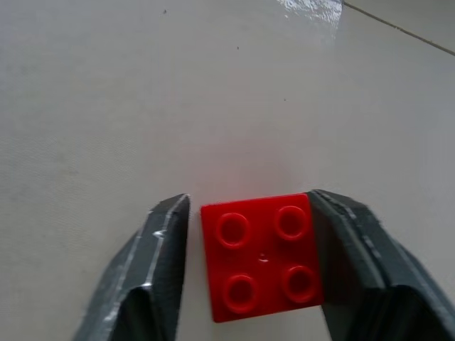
Estimate the red cube's real width, not how big it looks in the image. (Unit: cm)
The physical width of the red cube comes out to 3.3 centimeters.
